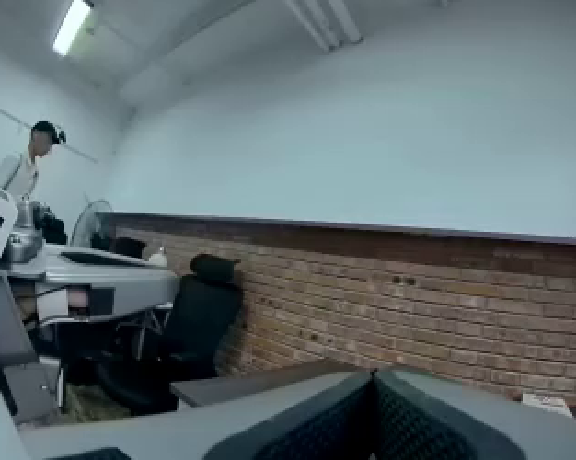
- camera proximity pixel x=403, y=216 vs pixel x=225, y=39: Pixel x=403, y=216.
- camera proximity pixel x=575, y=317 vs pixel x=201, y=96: Pixel x=575, y=317.
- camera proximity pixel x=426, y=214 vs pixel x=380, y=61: Pixel x=426, y=214.
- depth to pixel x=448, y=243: 1085 millimeters.
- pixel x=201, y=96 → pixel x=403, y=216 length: 2664 millimeters.
